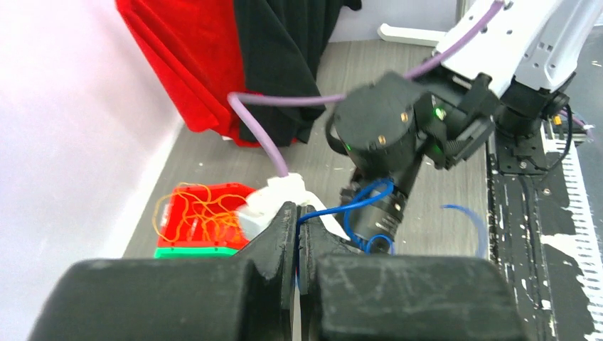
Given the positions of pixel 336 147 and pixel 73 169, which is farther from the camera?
pixel 73 169

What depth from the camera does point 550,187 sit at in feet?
1.632

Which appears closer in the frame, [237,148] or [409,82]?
[409,82]

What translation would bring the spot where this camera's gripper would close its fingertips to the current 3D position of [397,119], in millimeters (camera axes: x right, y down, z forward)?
(68, -54, 60)

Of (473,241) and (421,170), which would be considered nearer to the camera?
(473,241)

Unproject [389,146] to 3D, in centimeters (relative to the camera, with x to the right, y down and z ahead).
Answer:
(6.0, -1.7, 20.9)

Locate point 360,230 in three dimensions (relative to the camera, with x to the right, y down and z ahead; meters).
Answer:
(0.050, 0.049, 0.257)

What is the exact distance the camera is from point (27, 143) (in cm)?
51.0

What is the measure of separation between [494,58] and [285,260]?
0.862 feet

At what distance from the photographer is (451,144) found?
26.7 centimetres

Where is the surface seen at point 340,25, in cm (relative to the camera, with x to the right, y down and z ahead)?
(9.9, -37.3, 77.9)

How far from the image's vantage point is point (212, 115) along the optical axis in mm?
550

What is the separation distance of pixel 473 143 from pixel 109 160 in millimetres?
679

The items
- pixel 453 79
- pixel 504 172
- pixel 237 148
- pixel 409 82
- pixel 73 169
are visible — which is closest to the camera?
pixel 409 82

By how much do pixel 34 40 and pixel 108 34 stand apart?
14.5 centimetres

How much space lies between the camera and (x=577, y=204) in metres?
0.475

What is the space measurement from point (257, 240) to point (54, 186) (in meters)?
0.629

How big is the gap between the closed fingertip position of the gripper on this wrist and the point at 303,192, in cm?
7.5

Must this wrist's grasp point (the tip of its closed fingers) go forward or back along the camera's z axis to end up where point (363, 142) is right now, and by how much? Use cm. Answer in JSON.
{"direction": "forward", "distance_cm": 6.3}

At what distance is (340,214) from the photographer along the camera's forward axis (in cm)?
27.4

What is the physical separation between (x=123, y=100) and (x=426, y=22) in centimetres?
72.5

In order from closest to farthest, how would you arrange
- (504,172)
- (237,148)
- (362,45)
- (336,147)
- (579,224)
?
(336,147)
(579,224)
(504,172)
(237,148)
(362,45)

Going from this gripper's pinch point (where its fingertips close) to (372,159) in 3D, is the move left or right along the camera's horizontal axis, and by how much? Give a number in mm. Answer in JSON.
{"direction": "right", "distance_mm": 55}

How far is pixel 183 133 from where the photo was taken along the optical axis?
79.5cm

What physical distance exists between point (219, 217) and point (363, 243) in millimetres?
420

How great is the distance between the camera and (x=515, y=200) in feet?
1.653

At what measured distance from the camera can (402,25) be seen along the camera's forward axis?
749mm
